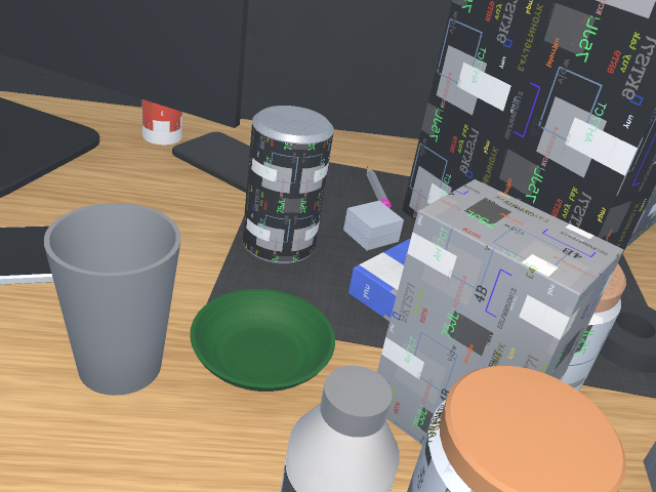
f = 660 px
From the viewpoint of this photo, the spot at pixel column 388, row 39 is 1037 mm away.
The straight-line distance between the bowl near column 262, row 339 and the box near column 487, row 297 is 190 mm.
The bowl near column 262, row 339 has a depth from the camera of 482 mm.
The z-distance from the camera to the spot at pixel column 350, row 37 is 1033 mm.
The distance from the camera to the cup near column 115, row 303 comes out to 372 mm.
The Euclidean distance from the spot at pixel column 161, row 234 to the spot at pixel column 388, row 39 measures 725 mm.
